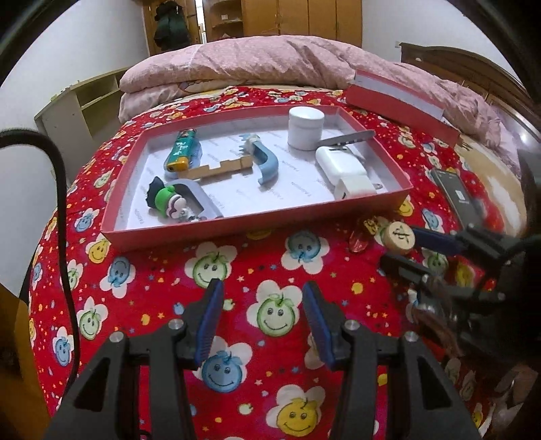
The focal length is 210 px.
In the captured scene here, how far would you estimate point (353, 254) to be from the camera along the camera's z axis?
0.16m

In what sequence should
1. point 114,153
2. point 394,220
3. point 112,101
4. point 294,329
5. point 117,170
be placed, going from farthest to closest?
point 112,101 > point 114,153 > point 117,170 > point 394,220 > point 294,329

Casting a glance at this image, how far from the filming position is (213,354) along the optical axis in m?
0.12

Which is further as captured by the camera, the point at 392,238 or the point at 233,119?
the point at 233,119

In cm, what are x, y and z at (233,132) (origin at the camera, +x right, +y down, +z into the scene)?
(-3.8, -13.4, 25.5)

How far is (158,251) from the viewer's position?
0.16m

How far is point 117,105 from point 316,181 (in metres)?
2.07

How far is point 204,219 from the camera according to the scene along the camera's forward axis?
0.520 feet

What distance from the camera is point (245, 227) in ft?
0.51

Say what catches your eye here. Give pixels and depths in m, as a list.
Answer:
- pink quilt (254, 61): 0.539 m
- shallow red box (237, 230): 0.157 m

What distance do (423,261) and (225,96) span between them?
20.02 inches

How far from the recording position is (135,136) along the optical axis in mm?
330

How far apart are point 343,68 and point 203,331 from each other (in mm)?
828

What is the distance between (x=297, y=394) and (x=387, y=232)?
5.75 inches

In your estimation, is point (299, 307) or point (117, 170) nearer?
point (299, 307)

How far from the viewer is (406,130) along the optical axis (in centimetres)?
31.4

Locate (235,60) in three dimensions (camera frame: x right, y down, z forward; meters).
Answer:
(-0.092, -0.596, 0.539)

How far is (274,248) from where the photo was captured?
0.16 m
